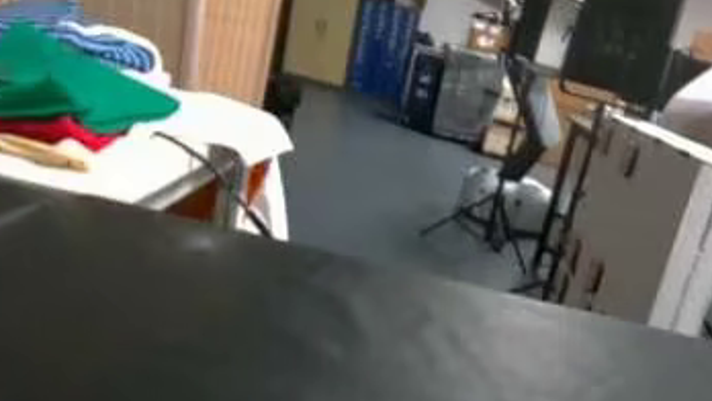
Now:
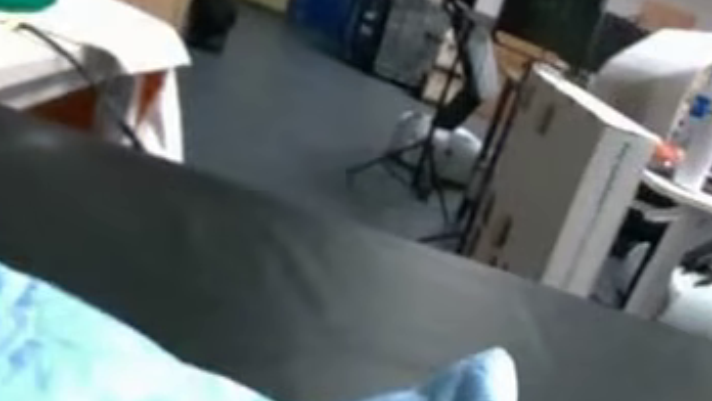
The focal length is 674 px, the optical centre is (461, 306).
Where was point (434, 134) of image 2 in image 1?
[503, 186]
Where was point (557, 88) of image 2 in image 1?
[639, 130]
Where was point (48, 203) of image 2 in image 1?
[228, 306]
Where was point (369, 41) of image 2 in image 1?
[425, 104]
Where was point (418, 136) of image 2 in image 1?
[487, 189]
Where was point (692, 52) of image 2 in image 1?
out of view
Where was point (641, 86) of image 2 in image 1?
out of view
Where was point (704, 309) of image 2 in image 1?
out of view
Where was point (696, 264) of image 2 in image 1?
out of view
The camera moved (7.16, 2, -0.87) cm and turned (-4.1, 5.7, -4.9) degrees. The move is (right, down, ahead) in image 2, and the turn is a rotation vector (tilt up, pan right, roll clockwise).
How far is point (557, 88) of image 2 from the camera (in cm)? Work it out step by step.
In image 1: (639, 130)
Lens distortion: small
Corrected for the turn = (639, 130) rotated by (4.1, -5.7, 4.9) degrees = (588, 95)
Disparity in x = 588 - 557 = 31 px
Pixels from centre = 588 - 461 = 127 px
Depth = (focal length * move right - pixels from centre * move ahead) / disparity = (674 * 7.16 - 127 * (-0.87)) / 31 = (4825.84 - (-110.49)) / 31 = 4936.33 / 31 = 159.2 cm
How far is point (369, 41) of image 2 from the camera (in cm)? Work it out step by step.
In image 1: (425, 104)
Lens distortion: small
Corrected for the turn = (425, 104) rotated by (4.1, -5.7, 4.9) degrees = (376, 43)
Disparity in x = 376 - 369 = 7 px, too small to triangulate
Depth: about 619.7 cm
